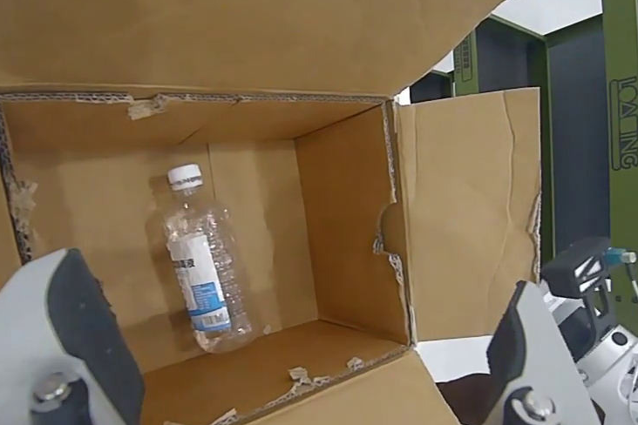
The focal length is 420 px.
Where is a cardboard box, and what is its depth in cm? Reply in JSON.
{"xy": [138, 38], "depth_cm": 21.1}
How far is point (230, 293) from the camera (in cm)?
39.6
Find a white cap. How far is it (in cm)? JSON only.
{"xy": [188, 175], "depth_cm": 38.6}
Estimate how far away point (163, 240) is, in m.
0.42
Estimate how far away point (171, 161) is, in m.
0.42
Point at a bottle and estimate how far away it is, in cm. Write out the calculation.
Pixel: (200, 232)
Endpoints: (180, 167), (229, 350)
Apparent span = √((229 - 180)² + (350 - 167)²) = 189 px
Real span ≈ 18.2 cm
Depth = focal length × real span / apparent span = 420 × 18.2 / 189 = 40.4 cm
